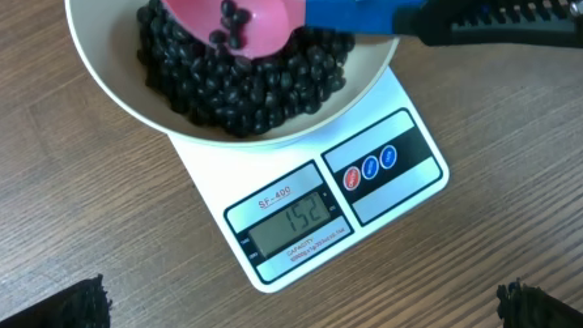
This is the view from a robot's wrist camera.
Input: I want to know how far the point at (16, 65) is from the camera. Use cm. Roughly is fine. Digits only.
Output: 31
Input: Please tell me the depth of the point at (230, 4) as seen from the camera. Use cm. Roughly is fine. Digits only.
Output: 22
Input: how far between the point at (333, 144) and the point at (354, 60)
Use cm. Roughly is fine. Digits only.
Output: 6
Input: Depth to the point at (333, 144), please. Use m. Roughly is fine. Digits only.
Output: 0.28
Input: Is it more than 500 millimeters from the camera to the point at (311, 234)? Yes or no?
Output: no
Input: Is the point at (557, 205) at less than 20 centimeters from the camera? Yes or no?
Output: no
